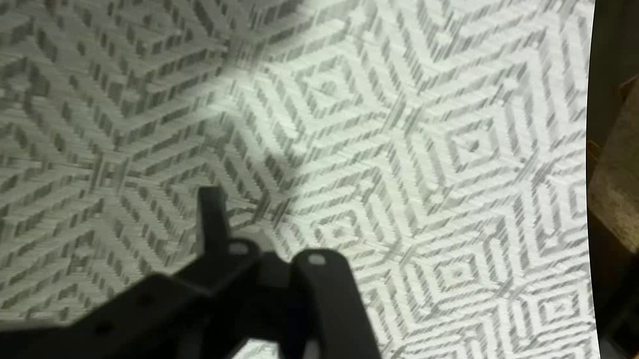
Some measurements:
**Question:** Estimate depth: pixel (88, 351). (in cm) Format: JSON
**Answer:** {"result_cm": 8.2}

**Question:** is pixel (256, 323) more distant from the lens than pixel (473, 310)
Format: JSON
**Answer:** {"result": false}

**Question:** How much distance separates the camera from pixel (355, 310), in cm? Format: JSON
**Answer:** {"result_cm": 9.2}

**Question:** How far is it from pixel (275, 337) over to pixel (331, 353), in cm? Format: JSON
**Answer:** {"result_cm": 2.1}

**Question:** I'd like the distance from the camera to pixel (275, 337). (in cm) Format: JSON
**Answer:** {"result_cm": 9.9}

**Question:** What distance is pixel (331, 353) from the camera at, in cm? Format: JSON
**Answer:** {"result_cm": 8.2}

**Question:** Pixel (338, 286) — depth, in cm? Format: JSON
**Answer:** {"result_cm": 9.8}

